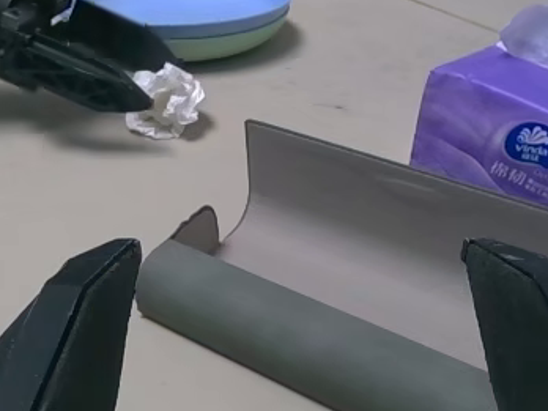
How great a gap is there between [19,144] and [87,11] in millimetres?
94

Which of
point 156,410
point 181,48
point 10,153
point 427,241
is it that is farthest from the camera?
point 181,48

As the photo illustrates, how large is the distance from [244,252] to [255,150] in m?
0.046

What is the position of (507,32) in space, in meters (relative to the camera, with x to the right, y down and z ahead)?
(0.119, -0.089, 0.325)

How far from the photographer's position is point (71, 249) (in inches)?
10.84

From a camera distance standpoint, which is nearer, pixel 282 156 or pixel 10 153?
pixel 282 156

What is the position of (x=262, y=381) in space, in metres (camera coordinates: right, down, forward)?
(-0.004, 0.063, 0.220)

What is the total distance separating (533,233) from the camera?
234 millimetres

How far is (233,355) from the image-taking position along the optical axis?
223 millimetres

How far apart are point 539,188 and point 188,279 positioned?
0.555ft

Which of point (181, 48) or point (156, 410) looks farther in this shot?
point (181, 48)

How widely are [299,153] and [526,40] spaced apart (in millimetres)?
144

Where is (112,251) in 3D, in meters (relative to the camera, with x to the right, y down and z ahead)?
(-0.029, 0.008, 0.112)

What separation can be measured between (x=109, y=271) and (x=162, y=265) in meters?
0.128

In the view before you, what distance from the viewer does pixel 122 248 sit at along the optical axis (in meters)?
0.114

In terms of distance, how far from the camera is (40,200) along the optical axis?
30.7 centimetres

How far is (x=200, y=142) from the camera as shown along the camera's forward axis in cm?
36.8

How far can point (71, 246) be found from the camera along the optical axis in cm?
27.7

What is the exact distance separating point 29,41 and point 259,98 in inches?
6.19

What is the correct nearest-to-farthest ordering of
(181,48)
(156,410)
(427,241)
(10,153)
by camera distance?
(156,410), (427,241), (10,153), (181,48)

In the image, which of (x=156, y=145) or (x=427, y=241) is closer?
(x=427, y=241)

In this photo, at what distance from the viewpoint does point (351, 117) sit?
1.337 feet

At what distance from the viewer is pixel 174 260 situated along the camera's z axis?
233 millimetres
